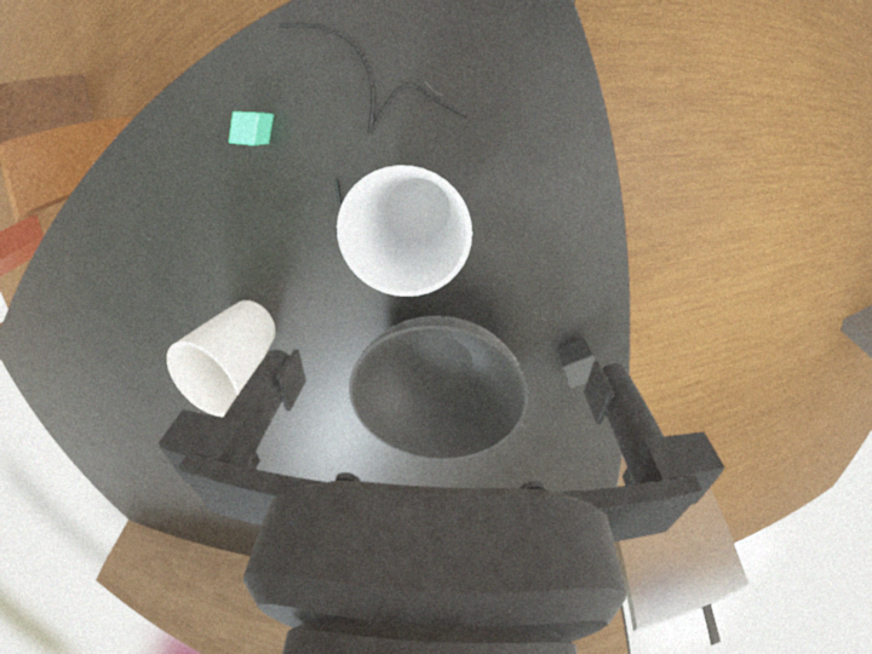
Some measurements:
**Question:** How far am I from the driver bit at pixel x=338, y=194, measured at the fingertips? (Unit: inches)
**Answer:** Something like 9.1 in.

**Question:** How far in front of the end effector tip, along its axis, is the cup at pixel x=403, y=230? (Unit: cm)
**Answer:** 20.4 cm along the approach axis.

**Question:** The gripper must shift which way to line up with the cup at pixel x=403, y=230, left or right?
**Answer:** Hmm, left.

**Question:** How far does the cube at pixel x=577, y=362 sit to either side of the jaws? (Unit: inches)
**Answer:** Maybe 5.0 in right.

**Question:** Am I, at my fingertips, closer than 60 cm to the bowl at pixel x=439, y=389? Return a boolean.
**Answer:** true

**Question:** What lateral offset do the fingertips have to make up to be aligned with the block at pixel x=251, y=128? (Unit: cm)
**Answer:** I'd say 16.8 cm left.

